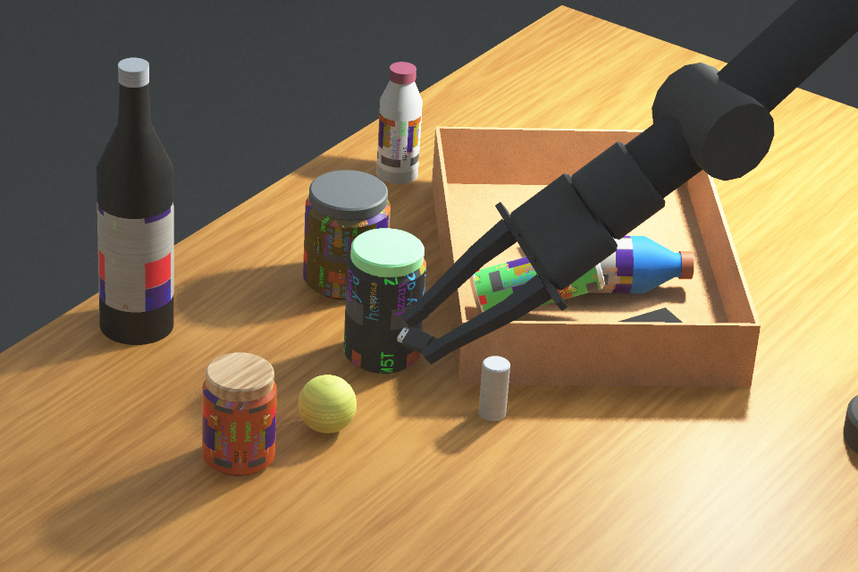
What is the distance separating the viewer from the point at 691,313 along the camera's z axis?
8.404 ft

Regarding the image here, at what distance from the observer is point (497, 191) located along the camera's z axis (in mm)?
2754

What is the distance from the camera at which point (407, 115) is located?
271.5 cm

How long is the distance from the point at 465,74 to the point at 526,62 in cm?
8.9

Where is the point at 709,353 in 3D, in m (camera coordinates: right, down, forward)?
(0.282, 0.068, 2.431)

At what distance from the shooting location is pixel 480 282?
2.497 meters

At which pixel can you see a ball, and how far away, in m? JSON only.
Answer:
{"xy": [327, 404], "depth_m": 2.314}

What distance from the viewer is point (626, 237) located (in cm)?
256.8

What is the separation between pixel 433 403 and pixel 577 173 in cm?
48.1

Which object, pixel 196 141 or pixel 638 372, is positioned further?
pixel 196 141

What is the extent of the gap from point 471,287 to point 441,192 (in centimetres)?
17.1

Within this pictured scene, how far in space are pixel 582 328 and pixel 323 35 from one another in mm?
2229

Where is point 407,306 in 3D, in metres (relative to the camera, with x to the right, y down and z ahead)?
(-0.022, 0.020, 2.398)

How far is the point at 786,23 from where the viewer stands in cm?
198.1

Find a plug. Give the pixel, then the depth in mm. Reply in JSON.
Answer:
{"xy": [415, 339], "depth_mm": 2014}

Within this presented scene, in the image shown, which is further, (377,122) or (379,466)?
(377,122)

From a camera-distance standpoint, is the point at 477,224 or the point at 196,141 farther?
the point at 196,141

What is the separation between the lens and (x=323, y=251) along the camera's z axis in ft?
8.266

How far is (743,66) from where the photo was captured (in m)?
1.970
